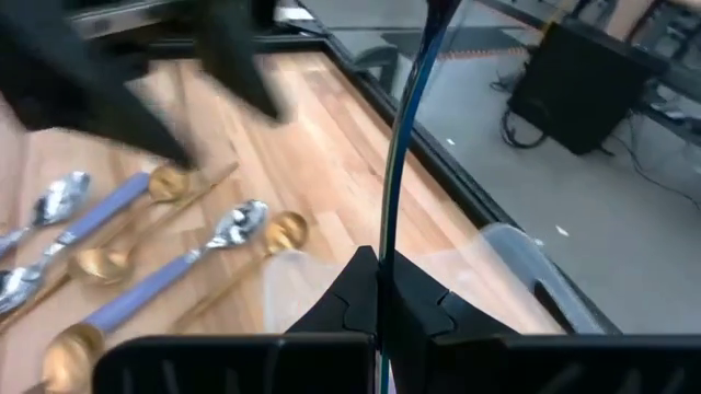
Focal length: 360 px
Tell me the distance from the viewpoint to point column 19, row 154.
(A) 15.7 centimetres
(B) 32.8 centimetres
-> (B)
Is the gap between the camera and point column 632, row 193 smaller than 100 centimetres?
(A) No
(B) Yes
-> (A)
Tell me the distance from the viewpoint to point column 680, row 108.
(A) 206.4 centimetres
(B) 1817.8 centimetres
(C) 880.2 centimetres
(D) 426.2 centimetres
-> (A)
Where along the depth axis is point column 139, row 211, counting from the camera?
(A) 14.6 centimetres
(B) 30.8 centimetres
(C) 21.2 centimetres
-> (B)
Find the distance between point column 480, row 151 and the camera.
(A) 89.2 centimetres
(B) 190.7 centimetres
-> (B)
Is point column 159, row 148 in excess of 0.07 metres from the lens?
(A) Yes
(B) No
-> (A)
